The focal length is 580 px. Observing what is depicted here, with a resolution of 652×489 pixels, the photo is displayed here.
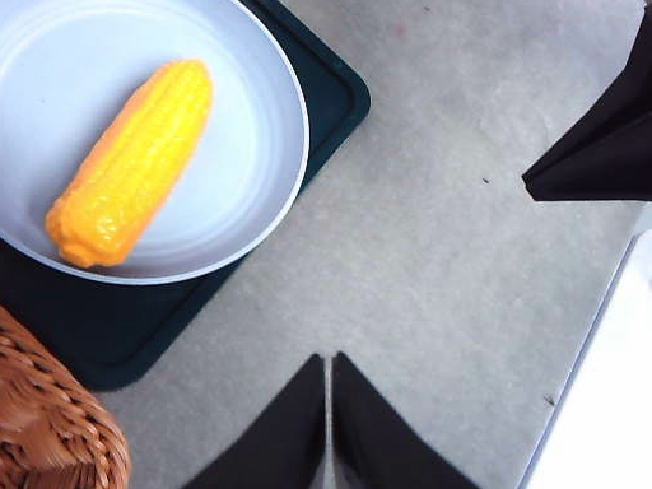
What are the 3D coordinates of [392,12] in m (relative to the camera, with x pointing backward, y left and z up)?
(-0.459, -0.053, 0.186)

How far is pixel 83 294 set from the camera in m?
0.318

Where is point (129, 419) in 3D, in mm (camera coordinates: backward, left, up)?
(-313, 105, -93)

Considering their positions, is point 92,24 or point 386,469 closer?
point 386,469

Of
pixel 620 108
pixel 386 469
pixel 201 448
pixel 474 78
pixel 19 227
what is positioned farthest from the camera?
pixel 474 78

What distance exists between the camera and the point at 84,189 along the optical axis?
29.1 cm

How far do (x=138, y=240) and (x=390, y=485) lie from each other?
0.863 ft

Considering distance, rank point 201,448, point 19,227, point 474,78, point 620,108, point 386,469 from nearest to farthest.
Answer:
point 386,469
point 620,108
point 19,227
point 201,448
point 474,78

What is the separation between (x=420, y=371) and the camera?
38.0 centimetres

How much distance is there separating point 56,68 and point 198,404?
0.215 metres

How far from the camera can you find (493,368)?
0.399 m

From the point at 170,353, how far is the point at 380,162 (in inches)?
7.71

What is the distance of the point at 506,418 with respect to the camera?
391 mm

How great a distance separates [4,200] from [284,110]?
17.1cm

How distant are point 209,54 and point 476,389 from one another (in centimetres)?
28.6

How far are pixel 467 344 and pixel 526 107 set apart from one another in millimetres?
212

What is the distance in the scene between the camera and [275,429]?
0.292 feet

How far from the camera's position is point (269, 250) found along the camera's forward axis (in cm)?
36.8

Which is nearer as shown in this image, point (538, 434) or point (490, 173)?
point (538, 434)

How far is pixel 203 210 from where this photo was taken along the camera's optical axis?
0.356 metres

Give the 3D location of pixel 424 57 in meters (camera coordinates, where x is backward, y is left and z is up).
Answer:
(-0.458, -0.079, 0.149)

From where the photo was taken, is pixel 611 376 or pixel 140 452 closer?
pixel 140 452

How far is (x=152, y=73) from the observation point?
14.48 inches
